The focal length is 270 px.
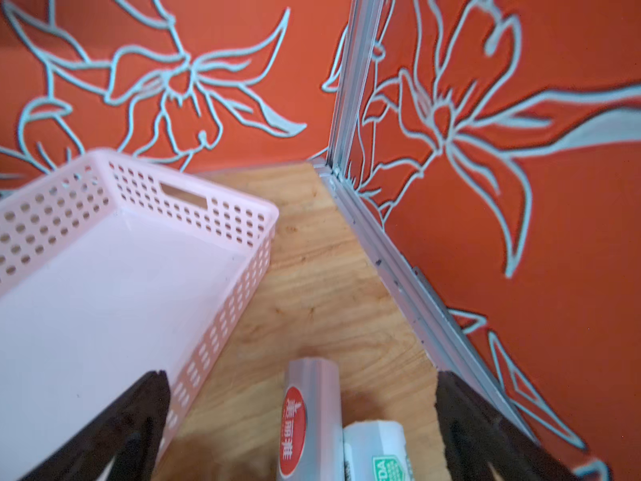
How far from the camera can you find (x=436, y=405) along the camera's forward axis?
10.0 cm

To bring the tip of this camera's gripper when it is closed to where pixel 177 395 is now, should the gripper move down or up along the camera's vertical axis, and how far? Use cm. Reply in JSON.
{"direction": "down", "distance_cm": 5.6}

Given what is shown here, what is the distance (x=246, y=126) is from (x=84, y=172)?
0.799ft

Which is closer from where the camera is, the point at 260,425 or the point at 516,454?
the point at 516,454

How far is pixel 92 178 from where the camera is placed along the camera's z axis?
1.051 feet

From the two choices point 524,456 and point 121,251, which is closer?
point 524,456

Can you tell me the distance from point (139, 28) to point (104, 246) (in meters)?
0.262

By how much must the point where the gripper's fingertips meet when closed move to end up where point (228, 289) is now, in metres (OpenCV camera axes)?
(-0.072, -0.011, 0.125)

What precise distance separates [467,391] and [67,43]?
495mm

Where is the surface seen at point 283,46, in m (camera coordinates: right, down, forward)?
(-0.058, -0.277, 0.406)

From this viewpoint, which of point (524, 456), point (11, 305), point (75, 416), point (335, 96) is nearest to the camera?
point (524, 456)

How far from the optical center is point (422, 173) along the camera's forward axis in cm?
37.6

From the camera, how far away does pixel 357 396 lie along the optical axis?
258 mm

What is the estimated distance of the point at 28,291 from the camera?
272 mm

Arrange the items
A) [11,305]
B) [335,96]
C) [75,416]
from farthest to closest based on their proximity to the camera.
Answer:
[335,96] → [11,305] → [75,416]

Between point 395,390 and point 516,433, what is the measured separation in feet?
0.716

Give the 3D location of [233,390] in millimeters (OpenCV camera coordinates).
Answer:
(-80, 128, 245)

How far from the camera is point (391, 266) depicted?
1.293 feet

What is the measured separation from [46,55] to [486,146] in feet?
1.711

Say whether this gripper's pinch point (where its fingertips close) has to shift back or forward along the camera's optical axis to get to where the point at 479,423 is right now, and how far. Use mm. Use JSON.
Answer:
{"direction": "back", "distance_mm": 20}

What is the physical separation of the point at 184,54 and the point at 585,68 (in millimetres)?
435

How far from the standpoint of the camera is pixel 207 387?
0.797 feet

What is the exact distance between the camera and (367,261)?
0.372 m

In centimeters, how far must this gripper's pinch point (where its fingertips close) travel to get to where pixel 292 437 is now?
12.7

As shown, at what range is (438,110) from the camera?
0.336 meters

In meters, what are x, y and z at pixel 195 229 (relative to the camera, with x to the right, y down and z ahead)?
(-0.166, -0.014, 0.349)

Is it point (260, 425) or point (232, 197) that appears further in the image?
point (232, 197)
